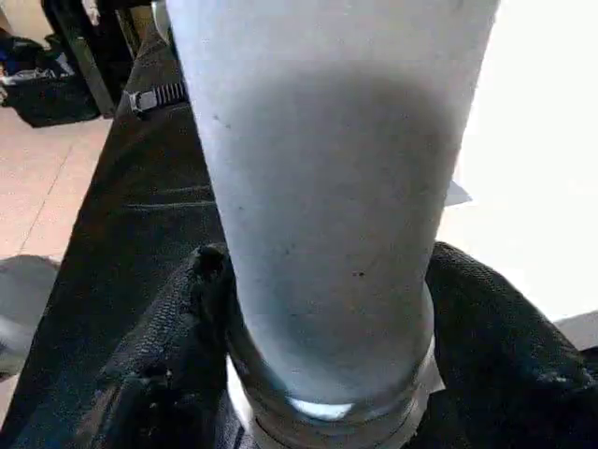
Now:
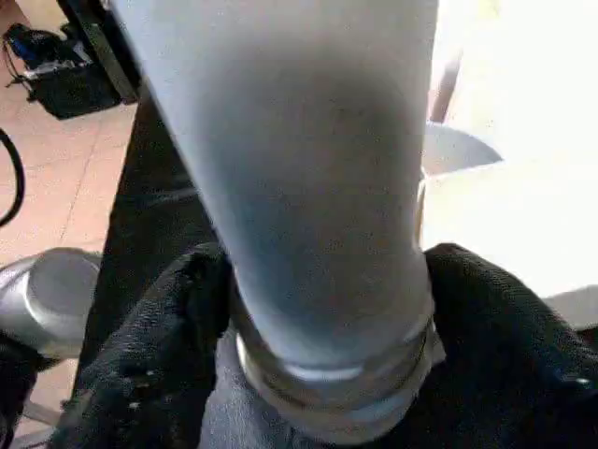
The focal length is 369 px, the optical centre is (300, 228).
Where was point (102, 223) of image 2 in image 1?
[67, 235]
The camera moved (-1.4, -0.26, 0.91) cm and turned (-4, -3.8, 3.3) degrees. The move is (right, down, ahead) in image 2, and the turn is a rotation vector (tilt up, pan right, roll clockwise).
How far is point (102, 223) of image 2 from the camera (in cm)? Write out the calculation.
Match in image 1: (67, 235)
Lens distortion: small
Without the rotation = (67, 235) rotated by (4, 3.8, -3.3) degrees = (100, 222)
Disparity in x = 100 - 102 = -2 px, too small to triangulate
Depth by eye ≈ 137.4 cm
